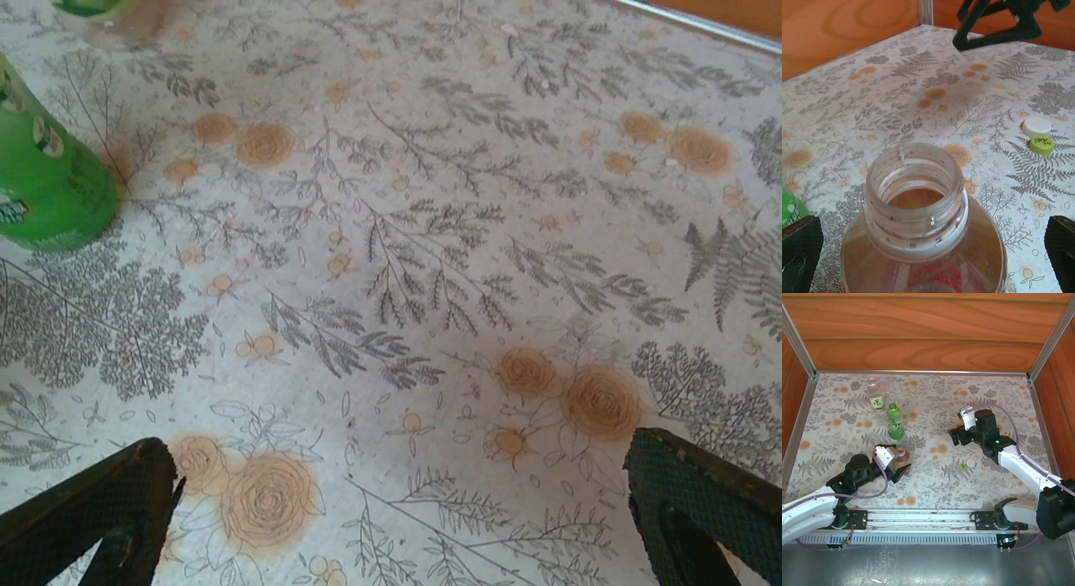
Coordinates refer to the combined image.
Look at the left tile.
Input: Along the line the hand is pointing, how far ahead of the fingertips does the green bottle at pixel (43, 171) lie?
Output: 0.169 metres.
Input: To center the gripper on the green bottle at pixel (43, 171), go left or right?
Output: Left.
